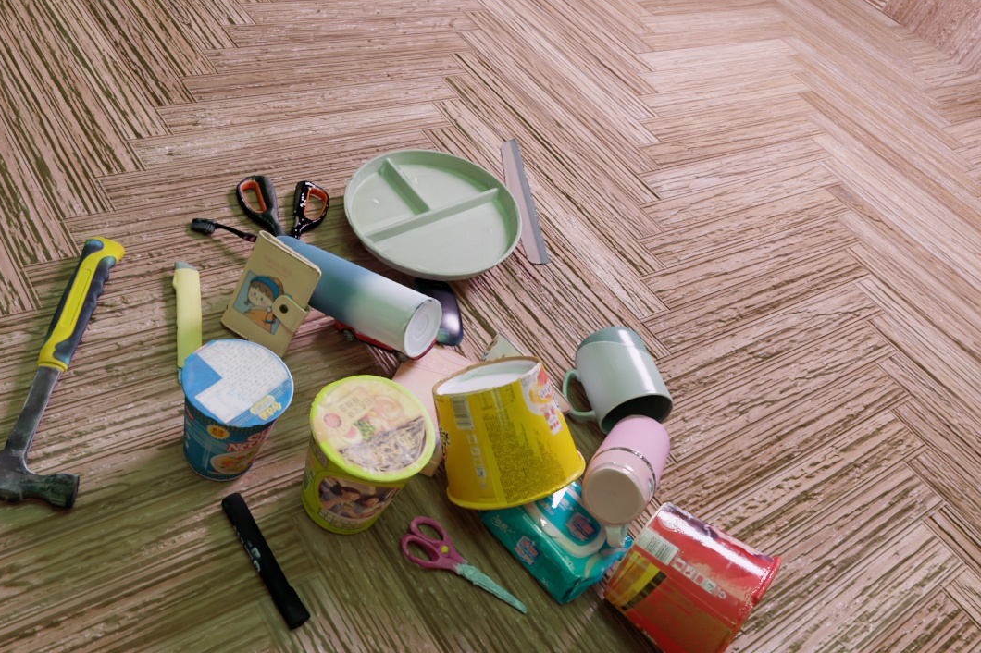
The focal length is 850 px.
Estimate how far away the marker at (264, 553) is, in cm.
74.1
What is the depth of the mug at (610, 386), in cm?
97.0
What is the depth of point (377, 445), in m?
0.715
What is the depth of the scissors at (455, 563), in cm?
78.9
